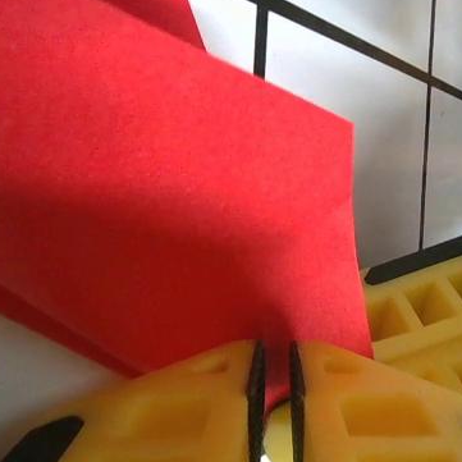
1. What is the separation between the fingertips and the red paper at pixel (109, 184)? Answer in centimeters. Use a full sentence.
The red paper at pixel (109, 184) is located 4.8 centimeters from the end effector's fingertips.
